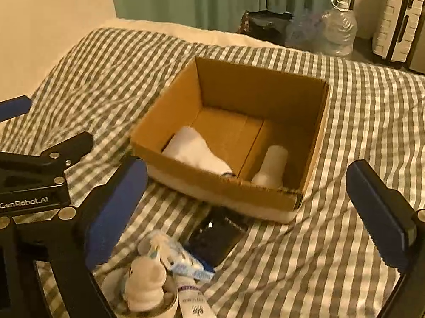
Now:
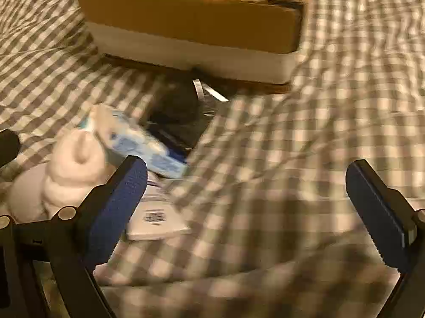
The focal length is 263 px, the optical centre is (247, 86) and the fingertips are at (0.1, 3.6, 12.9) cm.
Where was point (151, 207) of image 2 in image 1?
[195, 304]
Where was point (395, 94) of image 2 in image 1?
[366, 239]
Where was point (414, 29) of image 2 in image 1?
[403, 170]
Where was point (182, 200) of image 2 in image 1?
[212, 299]
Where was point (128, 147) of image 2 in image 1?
[180, 268]
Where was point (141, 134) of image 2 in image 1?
[188, 260]
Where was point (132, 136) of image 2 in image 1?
[183, 263]
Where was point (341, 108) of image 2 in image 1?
[325, 246]
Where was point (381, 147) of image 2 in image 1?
[341, 281]
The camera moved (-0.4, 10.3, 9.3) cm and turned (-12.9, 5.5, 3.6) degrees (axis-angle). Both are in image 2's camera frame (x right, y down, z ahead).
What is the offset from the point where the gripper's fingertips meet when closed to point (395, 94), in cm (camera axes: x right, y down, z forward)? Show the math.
Match in image 1: (366, 239)
Lens distortion: too large to triangulate
Depth by eye ≈ 20.0 cm
Right of the camera ≈ 12.7 cm
Down from the camera ≈ 0.6 cm
From the fingertips = (right, down, depth) - fingertips = (12.7, 0.6, 20.0) - (0.1, 3.6, 12.9) = (12.6, -3.0, 7.1) cm
If I closed now, would that point be between the fingertips? no
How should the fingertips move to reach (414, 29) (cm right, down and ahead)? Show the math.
Match in image 1: (403, 170)
Lens distortion: too large to triangulate
Depth by eye ≈ 26.8 cm
Right of the camera ≈ 20.4 cm
Down from the camera ≈ -7.0 cm
From the fingertips = (right, down, depth) - fingertips = (20.4, -7.0, 26.8) - (0.1, 3.6, 12.9) = (20.3, -10.6, 13.9) cm
If I closed now, would that point be between the fingertips? no
